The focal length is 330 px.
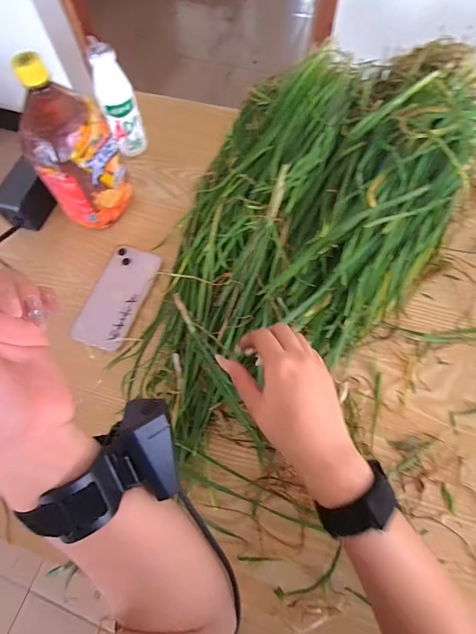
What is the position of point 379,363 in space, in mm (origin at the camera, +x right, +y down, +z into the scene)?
(167, 55, 397)

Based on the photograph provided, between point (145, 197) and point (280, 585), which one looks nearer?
point (280, 585)

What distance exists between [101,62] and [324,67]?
0.307 meters

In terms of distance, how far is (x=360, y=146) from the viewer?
43.0cm

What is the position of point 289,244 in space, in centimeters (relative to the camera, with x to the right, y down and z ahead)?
(6.2, -8.7, 40.5)

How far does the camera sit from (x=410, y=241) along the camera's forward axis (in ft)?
1.277

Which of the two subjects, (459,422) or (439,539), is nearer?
(439,539)

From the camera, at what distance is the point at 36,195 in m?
0.473

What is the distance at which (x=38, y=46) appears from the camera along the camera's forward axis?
5.107 feet

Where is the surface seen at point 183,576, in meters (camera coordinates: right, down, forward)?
(-0.041, 0.194, 0.241)

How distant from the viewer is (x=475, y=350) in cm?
40.3

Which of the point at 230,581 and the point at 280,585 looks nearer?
the point at 230,581

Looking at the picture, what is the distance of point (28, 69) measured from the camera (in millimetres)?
328

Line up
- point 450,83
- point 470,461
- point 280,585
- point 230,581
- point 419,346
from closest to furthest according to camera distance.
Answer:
point 230,581 < point 280,585 < point 470,461 < point 419,346 < point 450,83

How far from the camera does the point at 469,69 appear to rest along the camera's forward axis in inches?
18.13

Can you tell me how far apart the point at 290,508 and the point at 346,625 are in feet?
0.335

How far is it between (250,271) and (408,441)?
26.0 centimetres

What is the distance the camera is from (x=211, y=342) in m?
0.392

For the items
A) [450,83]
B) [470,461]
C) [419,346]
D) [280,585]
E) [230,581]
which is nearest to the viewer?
[230,581]

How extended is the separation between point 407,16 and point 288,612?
119.0cm

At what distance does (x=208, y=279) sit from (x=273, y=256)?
0.280 feet

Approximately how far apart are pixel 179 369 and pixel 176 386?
20mm

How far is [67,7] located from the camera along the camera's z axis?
1152mm
